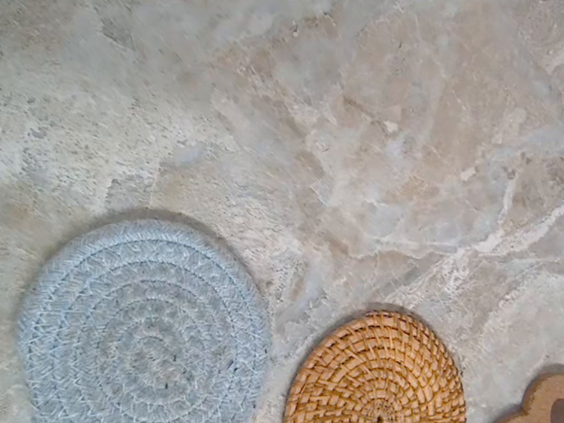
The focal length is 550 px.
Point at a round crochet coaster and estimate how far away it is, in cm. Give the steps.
Pixel: (143, 315)
Opposite edges: (27, 375), (267, 322)
Size in the image = √((267 - 27)² + (375 - 322)²) = 246 px
Real size ≈ 10.0 cm
Depth = focal length × real size / size in the image = 550 × 10.0 / 246 = 22.4 cm
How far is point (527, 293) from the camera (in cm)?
32.3
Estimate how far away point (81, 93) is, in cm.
22.9
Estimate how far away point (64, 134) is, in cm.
22.6
